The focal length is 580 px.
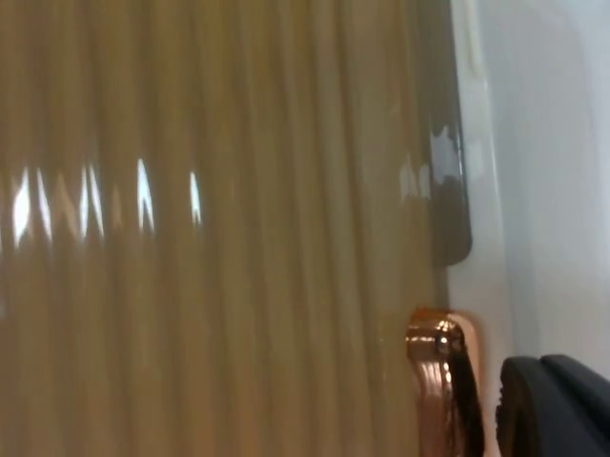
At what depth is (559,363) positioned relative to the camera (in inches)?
4.48

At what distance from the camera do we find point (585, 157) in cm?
22.3

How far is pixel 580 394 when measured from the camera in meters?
0.100
